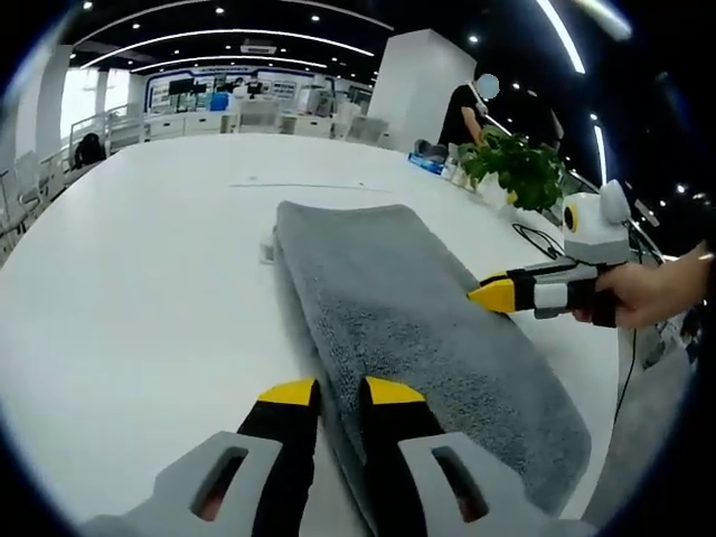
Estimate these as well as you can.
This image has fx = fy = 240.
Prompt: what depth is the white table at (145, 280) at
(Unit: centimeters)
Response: Estimated at 14.2 cm.

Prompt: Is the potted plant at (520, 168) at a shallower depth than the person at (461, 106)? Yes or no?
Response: Yes

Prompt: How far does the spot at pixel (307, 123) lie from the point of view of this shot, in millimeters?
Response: I'd estimate 2214 mm.

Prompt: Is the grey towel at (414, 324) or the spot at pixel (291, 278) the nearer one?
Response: The grey towel at (414, 324), it seems.

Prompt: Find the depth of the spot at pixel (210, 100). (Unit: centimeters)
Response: Looks like 211.1 cm.

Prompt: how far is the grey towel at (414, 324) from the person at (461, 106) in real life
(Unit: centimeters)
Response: They're about 167.0 cm apart.

